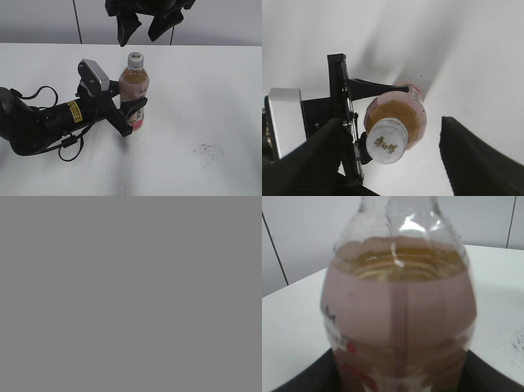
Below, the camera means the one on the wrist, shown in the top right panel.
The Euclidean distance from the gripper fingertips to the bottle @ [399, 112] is 1.9 inches.
